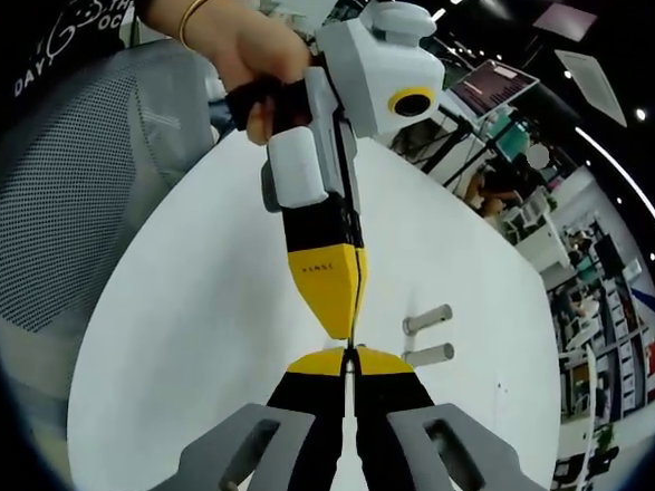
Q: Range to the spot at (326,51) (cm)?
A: The camera is 8.6 centimetres from the spot at (326,51).
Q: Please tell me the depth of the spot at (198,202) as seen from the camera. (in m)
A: Looks like 0.237 metres.
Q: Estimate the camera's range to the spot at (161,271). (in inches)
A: Around 7.2 inches.
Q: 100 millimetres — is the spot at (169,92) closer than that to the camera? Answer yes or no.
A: No
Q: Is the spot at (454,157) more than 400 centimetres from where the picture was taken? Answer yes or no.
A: No
